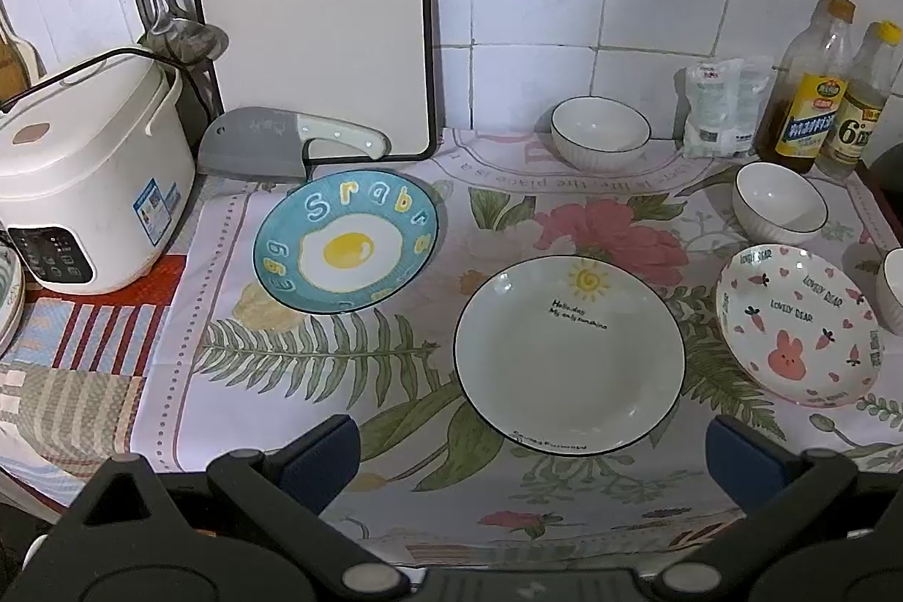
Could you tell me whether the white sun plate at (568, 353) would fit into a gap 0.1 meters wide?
Nope
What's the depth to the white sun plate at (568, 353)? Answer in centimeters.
Approx. 51 centimeters
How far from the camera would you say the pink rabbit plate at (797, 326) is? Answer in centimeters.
Approx. 55 centimeters
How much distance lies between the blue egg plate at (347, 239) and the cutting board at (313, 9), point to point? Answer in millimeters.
Approx. 262 millimeters
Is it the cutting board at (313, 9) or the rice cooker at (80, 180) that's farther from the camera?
The cutting board
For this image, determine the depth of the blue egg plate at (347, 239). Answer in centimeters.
Approx. 58 centimeters
